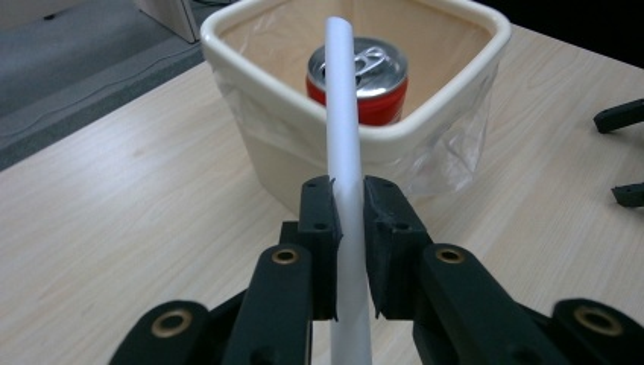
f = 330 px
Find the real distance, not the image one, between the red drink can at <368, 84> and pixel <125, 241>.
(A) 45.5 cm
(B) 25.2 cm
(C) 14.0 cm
(B)
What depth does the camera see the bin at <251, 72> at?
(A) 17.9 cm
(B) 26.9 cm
(A)
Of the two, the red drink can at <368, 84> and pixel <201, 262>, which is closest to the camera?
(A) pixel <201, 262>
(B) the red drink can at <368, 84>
(B)
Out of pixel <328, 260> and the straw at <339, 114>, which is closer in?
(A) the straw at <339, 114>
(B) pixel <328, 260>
(B)
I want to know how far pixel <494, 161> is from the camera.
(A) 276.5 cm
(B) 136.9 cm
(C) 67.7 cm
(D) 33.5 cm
(D)
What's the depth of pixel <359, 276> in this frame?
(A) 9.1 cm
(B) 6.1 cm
(A)
